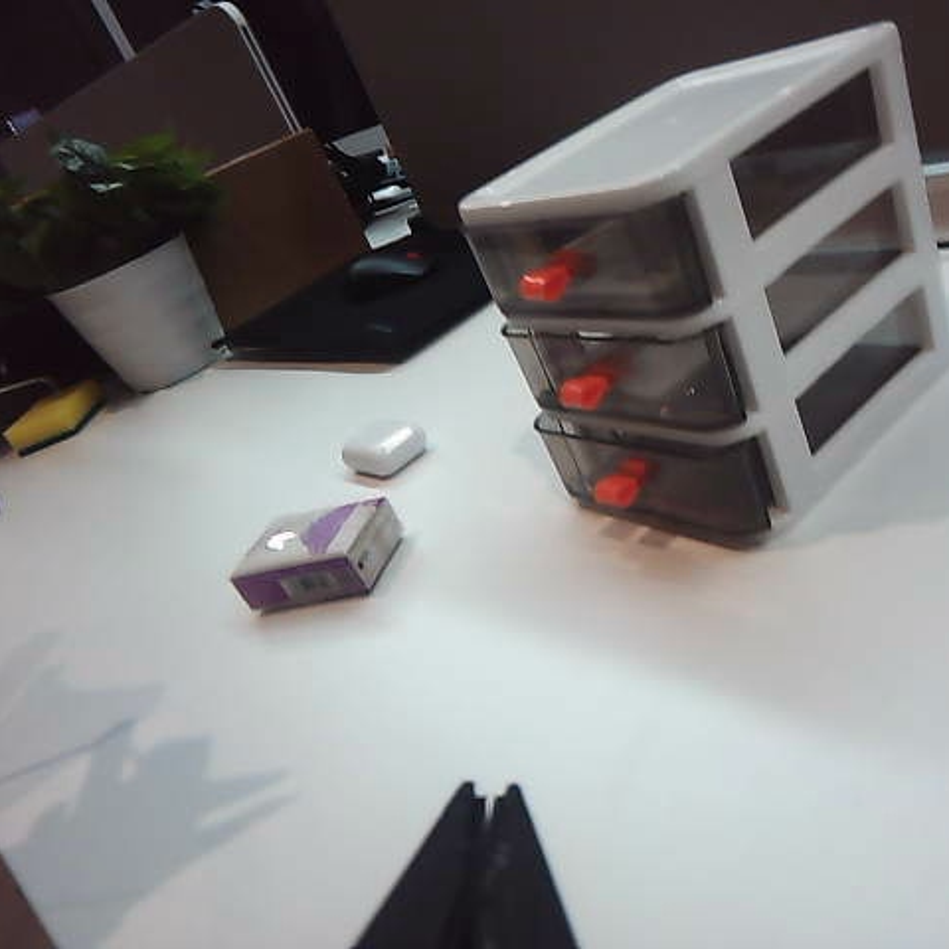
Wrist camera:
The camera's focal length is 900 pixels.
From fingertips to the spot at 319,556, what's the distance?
15.1 inches
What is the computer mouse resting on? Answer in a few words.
On a black mat
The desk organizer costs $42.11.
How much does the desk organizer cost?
The desk organizer costs $42.11.
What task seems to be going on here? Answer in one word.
Grasping
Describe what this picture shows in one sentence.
A closed black gripper points over a white table with a small purple and white box, a small white rounded case, a three-drawer unit with red handles, a potted plant and a computer mouse on a black mat.
